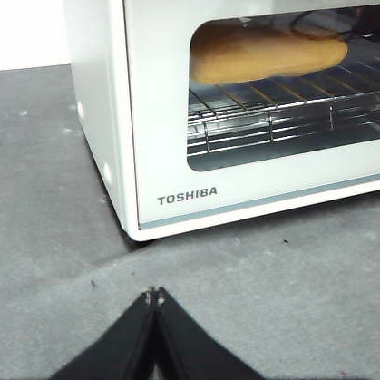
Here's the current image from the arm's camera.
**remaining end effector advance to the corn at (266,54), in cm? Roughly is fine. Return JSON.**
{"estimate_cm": 24}

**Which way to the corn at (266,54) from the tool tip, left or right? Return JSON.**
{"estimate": "right"}

